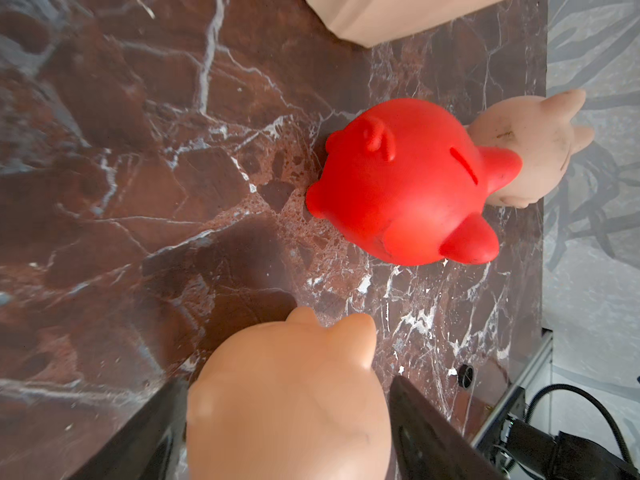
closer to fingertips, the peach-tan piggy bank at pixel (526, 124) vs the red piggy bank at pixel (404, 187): the red piggy bank
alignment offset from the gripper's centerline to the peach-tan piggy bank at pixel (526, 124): right 24.9 cm, then up 6.2 cm
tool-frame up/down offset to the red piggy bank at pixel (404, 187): up 4.3 cm
